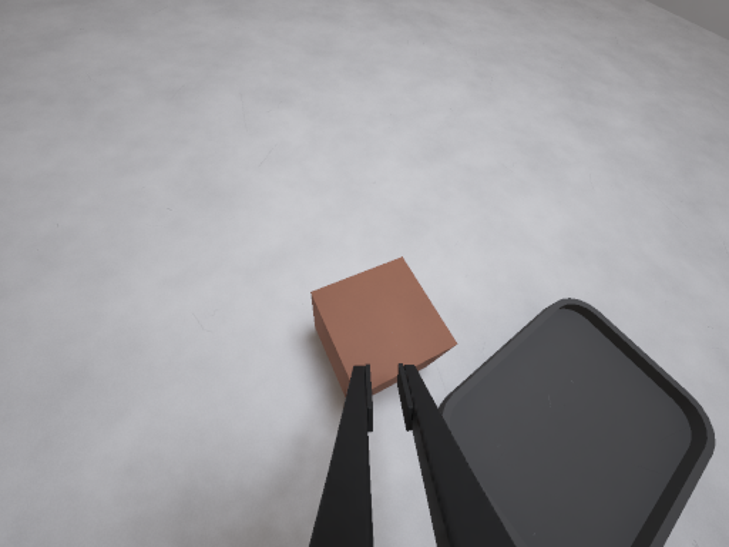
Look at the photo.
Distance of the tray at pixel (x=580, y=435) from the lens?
around 0.172m
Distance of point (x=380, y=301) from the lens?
around 0.146m
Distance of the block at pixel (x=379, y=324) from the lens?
around 0.140m
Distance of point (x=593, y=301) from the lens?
around 0.222m
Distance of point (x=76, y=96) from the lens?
around 0.272m
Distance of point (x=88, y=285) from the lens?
around 0.188m
